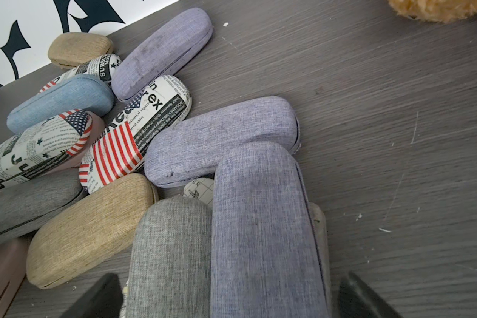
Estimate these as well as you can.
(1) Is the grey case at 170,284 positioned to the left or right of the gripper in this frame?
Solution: left
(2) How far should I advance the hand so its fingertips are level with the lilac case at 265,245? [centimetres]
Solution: about 4.3 cm
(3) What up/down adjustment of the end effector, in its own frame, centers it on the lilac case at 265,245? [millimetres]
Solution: down: 29 mm
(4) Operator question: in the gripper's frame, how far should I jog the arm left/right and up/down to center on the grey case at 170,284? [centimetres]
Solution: left: 3.9 cm and down: 5.6 cm
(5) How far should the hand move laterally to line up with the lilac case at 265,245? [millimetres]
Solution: right: 18 mm
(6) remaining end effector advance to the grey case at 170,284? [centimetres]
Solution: about 4.0 cm
